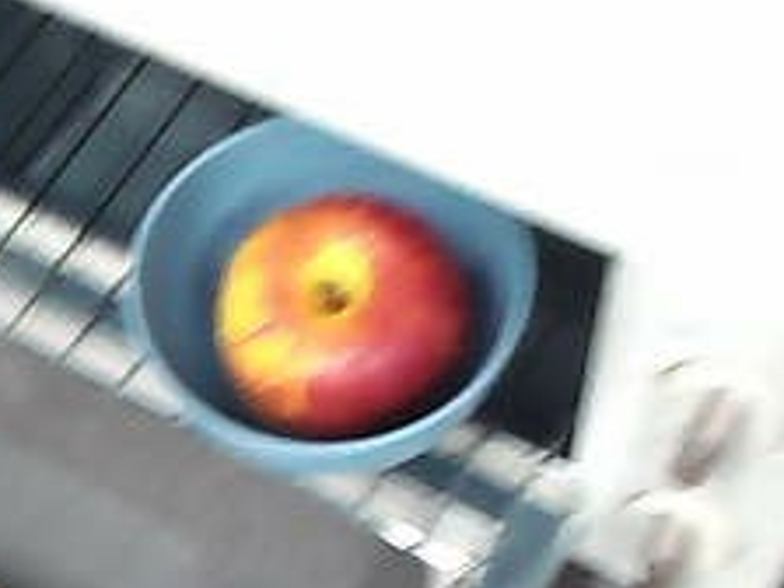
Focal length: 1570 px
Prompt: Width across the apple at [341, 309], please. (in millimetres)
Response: 73

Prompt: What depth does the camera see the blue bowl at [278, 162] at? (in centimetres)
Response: 48.4

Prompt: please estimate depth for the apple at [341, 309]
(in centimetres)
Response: 45.2

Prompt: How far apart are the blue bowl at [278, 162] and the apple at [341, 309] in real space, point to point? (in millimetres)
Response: 61

